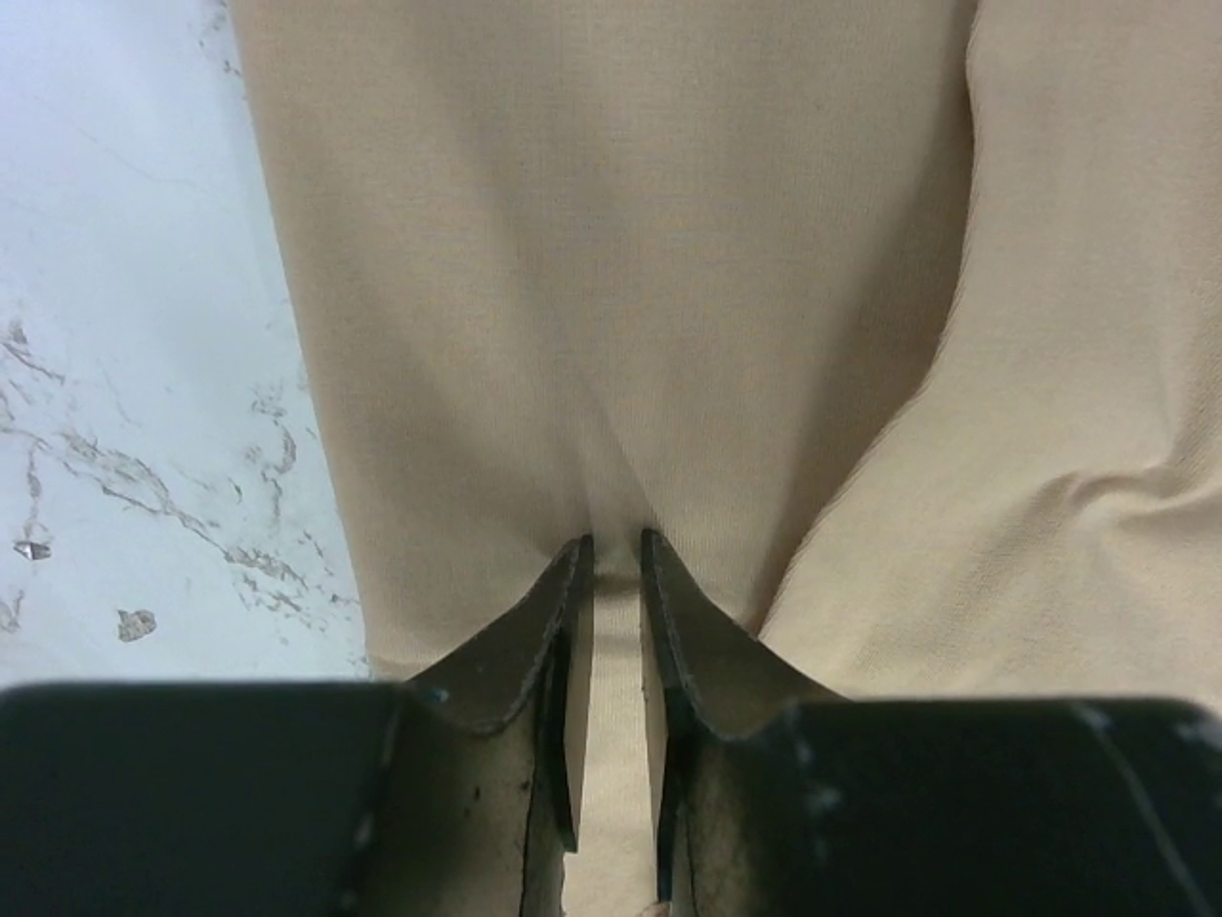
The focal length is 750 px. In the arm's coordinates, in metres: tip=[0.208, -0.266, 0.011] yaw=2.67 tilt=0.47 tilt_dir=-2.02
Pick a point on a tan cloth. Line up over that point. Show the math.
Tan cloth: at (631, 262)
Spot straight below the gripper: (613, 545)
Error right in the picture ≈ 0.004 m
Error up in the picture ≈ 0.057 m
Picture right, in the arm's axes = (cos(yaw), sin(yaw)) = (cos(2.67), sin(2.67)) = (-0.891, 0.454)
Picture up, in the arm's axes = (-sin(yaw), cos(yaw)) = (-0.454, -0.891)
Move = error right * picture right + error up * picture up = 0.004 * (-0.891, 0.454) + 0.057 * (-0.454, -0.891) = (-0.029, -0.049) m
New position = tip + move = (0.208, -0.266) + (-0.029, -0.049) = (0.179, -0.315) m
Distance to move = sqrt((-0.029)^2 + (-0.049)^2) = 0.057 m
Lined up before the move (within 0.02 m)? 0.057 >= 0.02, so no
